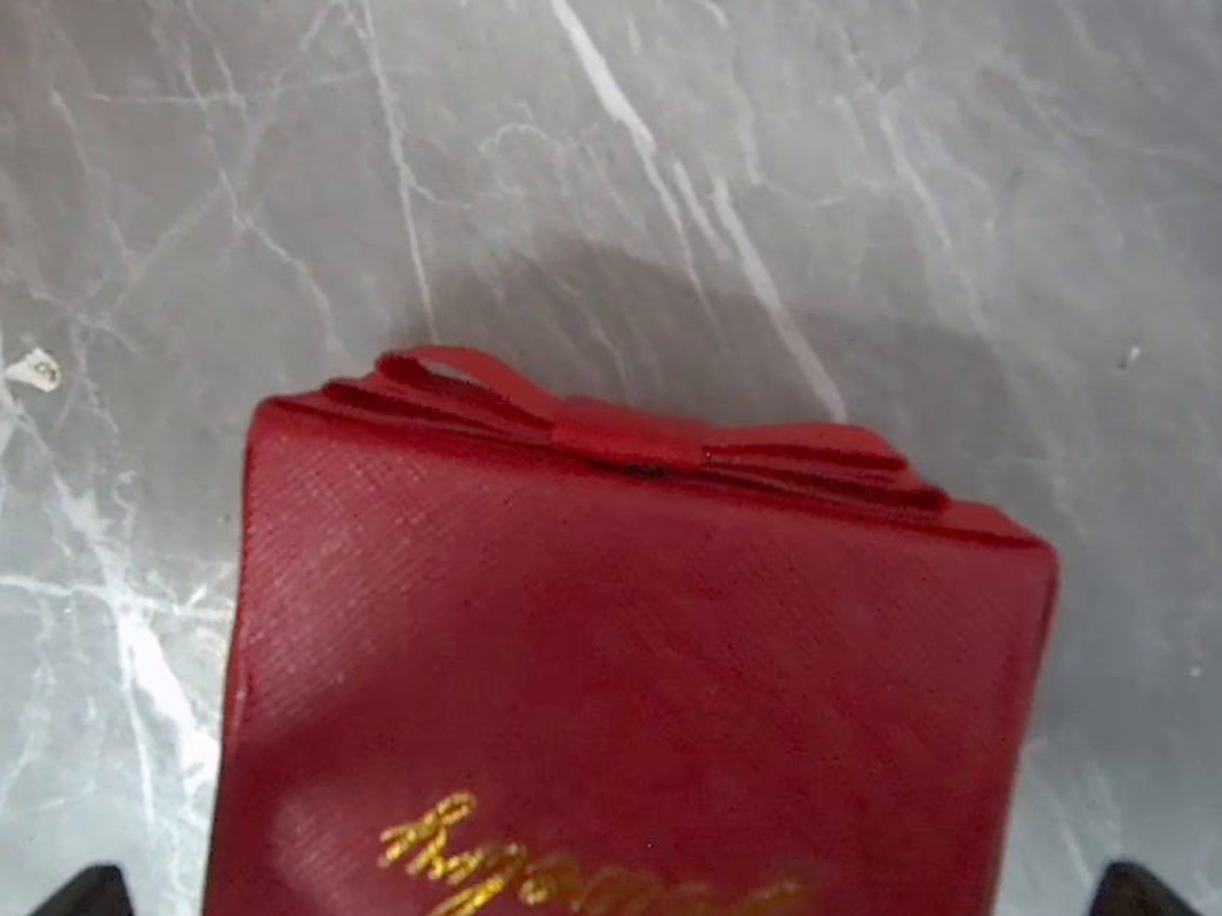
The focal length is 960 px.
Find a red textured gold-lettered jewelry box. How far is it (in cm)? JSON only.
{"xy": [632, 667], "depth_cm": 10.0}
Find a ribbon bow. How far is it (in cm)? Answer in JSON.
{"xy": [471, 396], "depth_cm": 10.8}
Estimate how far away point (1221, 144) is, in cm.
12.5
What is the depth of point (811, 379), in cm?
13.1
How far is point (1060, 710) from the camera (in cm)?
13.1
